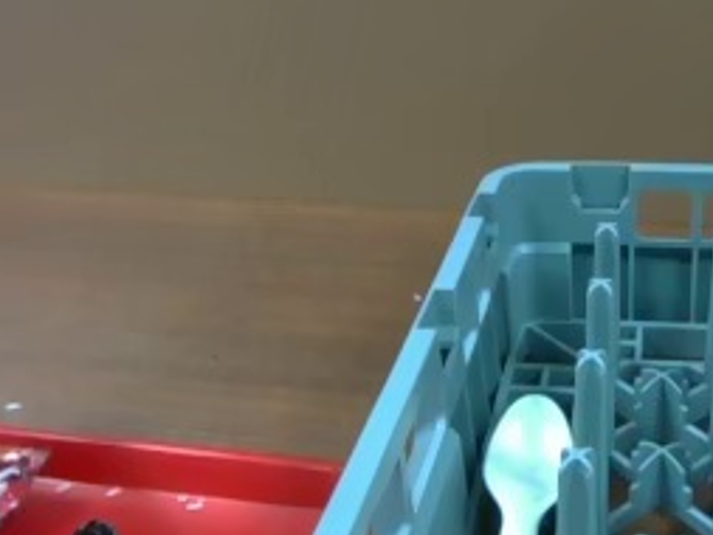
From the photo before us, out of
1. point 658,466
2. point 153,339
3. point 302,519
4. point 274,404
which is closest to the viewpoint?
point 658,466

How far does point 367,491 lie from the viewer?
248mm

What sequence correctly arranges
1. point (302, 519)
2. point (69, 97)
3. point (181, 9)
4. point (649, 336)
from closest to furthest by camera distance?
point (302, 519) < point (649, 336) < point (181, 9) < point (69, 97)

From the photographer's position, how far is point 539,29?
1.917ft

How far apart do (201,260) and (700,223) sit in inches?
13.25

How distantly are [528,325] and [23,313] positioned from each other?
0.309 m

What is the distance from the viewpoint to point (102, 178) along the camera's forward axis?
0.762m

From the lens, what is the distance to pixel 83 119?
0.744 meters

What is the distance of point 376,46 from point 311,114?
0.073 metres

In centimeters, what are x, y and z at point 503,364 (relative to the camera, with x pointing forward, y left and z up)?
(43.1, -7.0, -4.6)

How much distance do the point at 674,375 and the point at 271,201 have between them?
0.386 m

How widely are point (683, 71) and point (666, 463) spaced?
0.313 metres

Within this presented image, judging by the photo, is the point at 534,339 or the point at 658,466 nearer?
the point at 658,466

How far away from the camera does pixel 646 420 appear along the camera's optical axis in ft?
1.253

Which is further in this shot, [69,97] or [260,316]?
[69,97]

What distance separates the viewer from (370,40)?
63.1cm

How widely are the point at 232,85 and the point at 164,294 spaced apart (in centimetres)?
17.5

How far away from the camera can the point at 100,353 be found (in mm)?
538

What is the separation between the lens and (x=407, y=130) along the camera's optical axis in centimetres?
65.1

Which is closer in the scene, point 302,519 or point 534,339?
point 302,519

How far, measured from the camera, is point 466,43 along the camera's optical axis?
0.607 m

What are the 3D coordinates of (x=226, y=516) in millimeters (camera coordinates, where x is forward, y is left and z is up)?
(394, 50, -101)

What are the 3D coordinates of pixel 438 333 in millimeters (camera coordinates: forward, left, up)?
(318, -29, -23)
